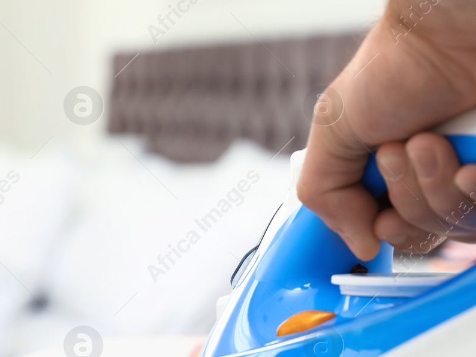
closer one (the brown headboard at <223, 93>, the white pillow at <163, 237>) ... white pillow
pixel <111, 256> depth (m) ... 2.63
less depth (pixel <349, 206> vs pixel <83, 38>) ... pixel <349, 206>
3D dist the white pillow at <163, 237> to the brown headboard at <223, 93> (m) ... 0.78
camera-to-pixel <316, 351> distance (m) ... 1.29
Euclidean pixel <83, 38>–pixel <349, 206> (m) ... 2.72
